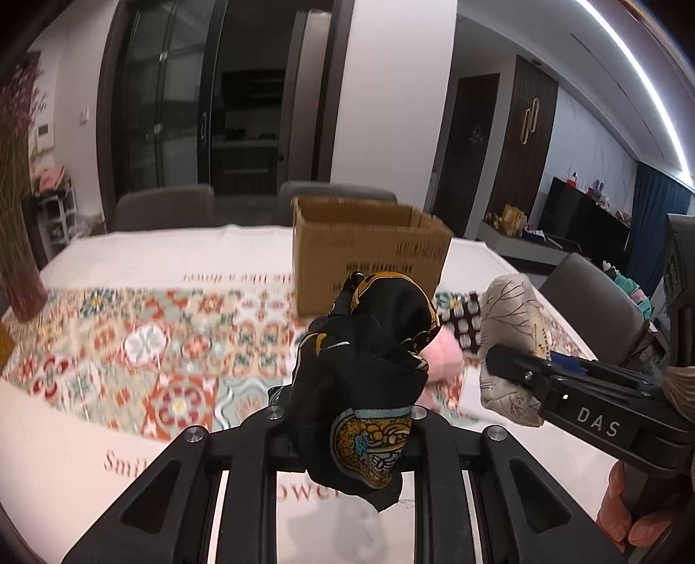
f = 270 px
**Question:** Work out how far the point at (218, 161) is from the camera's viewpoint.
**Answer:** 283 cm.

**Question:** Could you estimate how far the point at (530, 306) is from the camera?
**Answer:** 14 cm.

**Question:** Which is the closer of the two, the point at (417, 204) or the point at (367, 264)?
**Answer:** The point at (367, 264).

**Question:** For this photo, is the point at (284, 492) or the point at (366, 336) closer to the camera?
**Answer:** The point at (366, 336).

